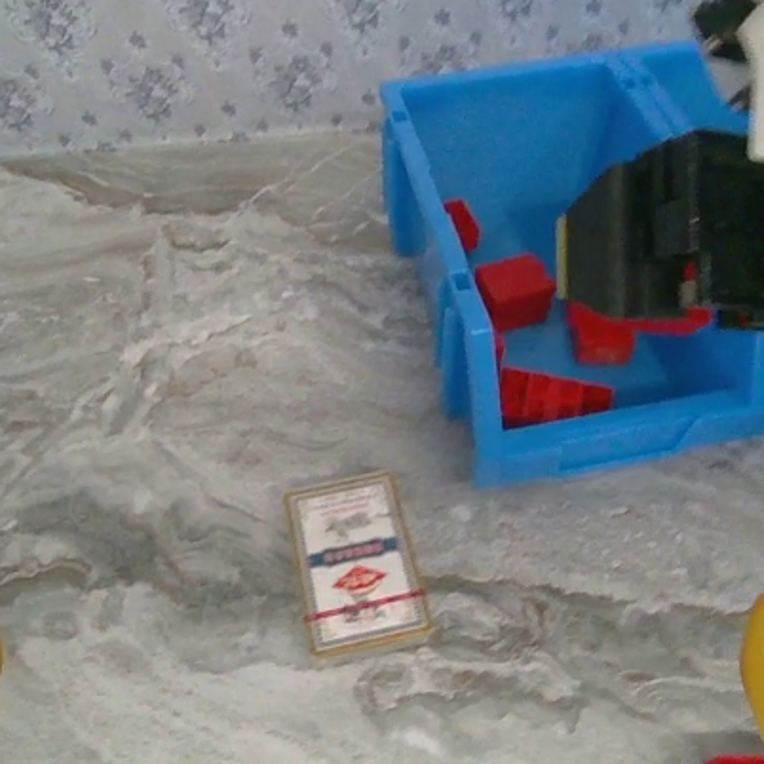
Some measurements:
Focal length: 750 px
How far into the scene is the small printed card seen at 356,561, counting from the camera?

I'd say 371 mm.

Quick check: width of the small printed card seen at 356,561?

56 mm wide.

